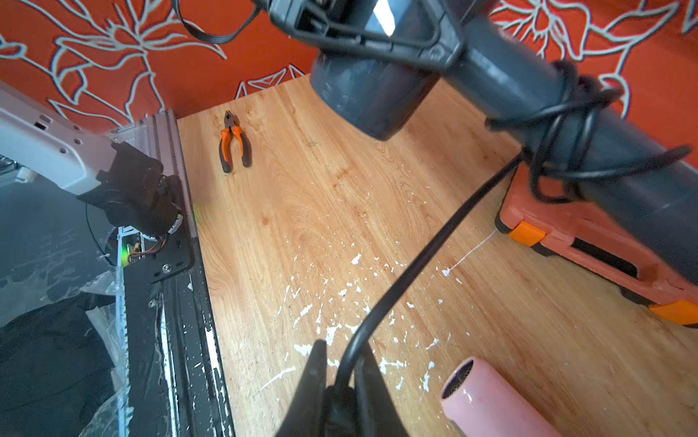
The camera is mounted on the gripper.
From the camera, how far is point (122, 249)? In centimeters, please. approximately 42.2 cm
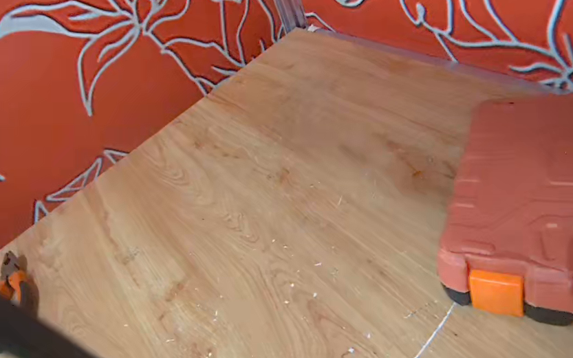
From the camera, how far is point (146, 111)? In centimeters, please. approximately 79.7 cm
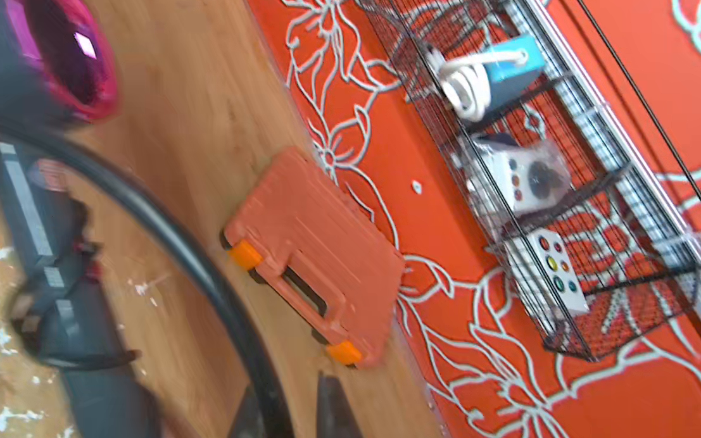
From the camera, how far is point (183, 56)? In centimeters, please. approximately 64.4 cm
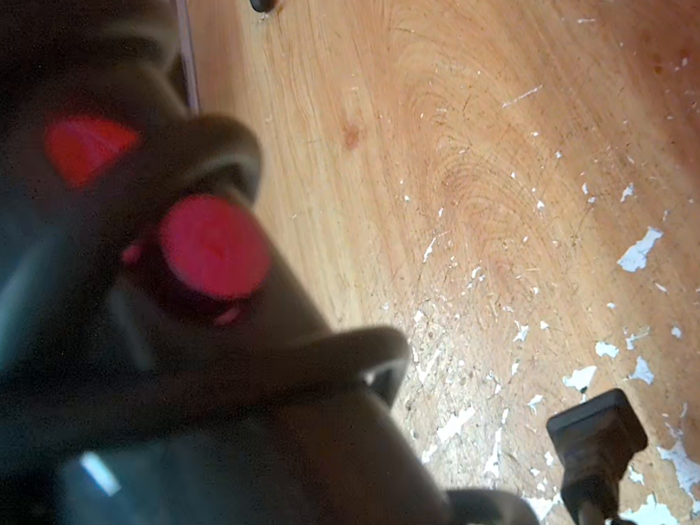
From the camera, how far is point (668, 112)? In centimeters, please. approximately 17.8 cm
